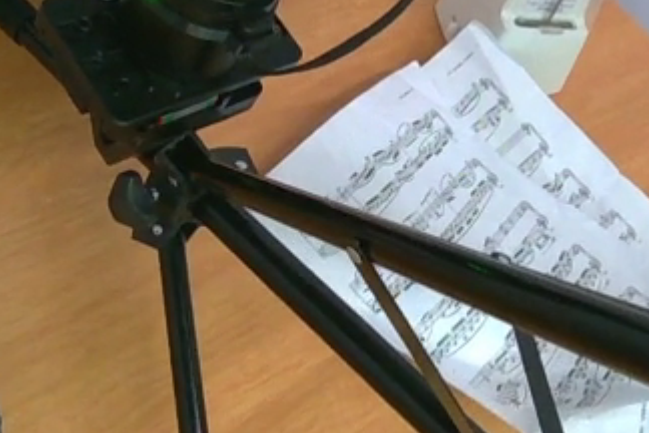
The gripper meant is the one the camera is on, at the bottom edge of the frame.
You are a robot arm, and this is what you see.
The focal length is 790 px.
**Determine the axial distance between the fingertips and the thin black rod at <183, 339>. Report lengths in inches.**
~8.0 inches

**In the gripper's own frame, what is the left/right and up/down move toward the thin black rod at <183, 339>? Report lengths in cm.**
8.2 centimeters left and 16.5 centimeters down

